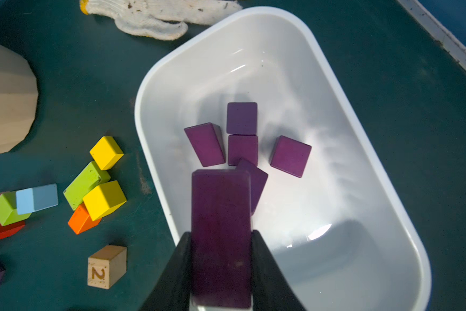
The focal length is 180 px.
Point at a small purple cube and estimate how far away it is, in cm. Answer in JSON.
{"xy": [292, 152], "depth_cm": 16.6}
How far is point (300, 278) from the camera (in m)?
0.18
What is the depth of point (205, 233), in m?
0.08
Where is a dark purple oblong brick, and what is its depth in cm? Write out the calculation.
Location: (220, 187)
Edges: (191, 239), (250, 239)
Size in pixels = 250 - 191 = 59 px
True size ≈ 2.7 cm
Depth = focal length * true size / size in pixels = 180 * 2.7 / 59 = 8.2 cm
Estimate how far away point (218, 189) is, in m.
0.08
